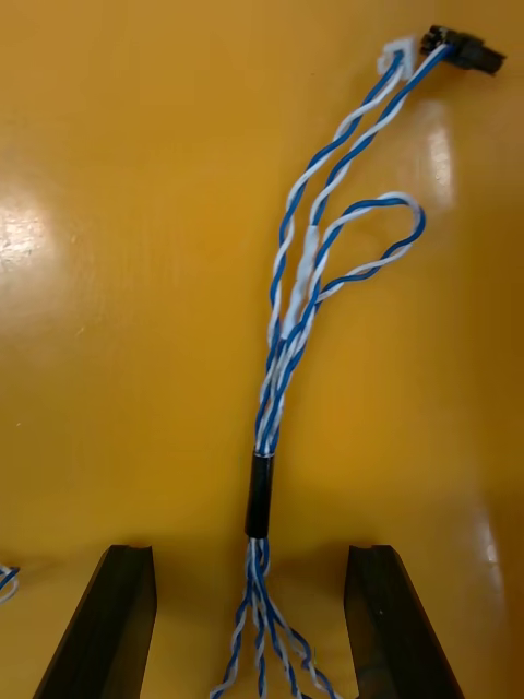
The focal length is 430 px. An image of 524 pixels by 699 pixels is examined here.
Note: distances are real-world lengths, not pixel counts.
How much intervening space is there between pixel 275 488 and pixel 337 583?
0.030 meters

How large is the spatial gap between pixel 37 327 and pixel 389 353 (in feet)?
0.243

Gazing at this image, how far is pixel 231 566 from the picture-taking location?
101 millimetres

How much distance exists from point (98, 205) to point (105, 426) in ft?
0.151

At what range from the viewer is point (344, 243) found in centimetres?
8.7

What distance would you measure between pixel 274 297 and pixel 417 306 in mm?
30

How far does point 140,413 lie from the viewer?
0.093 m

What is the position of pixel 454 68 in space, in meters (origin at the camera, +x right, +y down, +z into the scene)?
(0.038, -0.054, 0.081)

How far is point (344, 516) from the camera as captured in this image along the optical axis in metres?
0.099

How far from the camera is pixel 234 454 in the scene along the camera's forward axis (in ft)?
0.313

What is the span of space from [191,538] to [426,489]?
2.17 inches

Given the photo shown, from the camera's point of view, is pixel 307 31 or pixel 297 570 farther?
pixel 297 570

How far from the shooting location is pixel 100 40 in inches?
3.10

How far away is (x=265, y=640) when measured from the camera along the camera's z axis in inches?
4.13

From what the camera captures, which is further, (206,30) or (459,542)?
(459,542)

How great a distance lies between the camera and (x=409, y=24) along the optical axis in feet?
0.261

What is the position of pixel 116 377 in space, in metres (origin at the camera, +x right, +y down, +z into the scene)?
(-0.029, 0.006, 0.092)

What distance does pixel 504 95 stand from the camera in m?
0.082

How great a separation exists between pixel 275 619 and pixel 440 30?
0.420ft

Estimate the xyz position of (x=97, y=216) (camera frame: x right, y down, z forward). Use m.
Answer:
(-0.031, -0.026, 0.085)
